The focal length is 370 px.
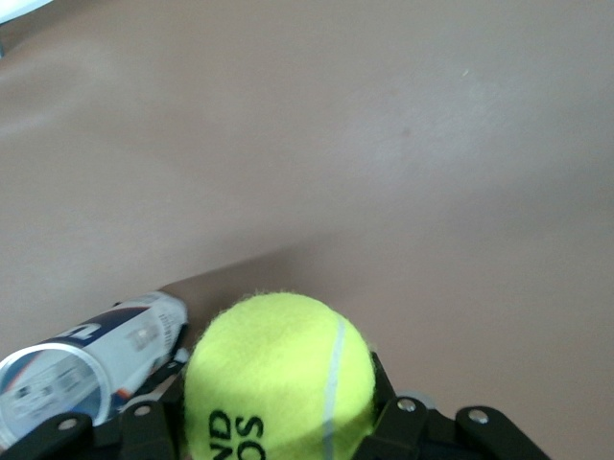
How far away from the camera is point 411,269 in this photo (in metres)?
0.432

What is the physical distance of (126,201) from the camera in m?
0.433

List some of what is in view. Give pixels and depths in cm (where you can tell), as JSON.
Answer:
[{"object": "can", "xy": [86, 369]}, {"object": "ball", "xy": [278, 379], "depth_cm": 10.7}]

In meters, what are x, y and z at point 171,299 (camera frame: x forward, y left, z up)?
(0.426, 0.159, -0.078)

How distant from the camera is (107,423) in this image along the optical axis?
112mm

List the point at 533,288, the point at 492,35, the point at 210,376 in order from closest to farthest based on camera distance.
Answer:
1. the point at 210,376
2. the point at 492,35
3. the point at 533,288

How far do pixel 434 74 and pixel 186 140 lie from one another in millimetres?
288

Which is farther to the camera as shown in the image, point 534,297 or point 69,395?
point 534,297

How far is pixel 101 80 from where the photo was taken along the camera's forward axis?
41.9 cm

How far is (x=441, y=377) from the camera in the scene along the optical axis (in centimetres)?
44.5

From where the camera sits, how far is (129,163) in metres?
0.428

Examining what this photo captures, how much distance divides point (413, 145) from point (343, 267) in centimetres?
16.0

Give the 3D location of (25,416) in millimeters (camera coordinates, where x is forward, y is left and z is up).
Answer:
(272, 210, -137)

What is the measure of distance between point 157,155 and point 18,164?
166mm

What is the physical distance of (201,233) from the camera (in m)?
0.434

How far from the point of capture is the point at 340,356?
0.115 metres

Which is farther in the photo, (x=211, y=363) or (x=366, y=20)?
(x=366, y=20)

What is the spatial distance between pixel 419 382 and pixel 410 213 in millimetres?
206
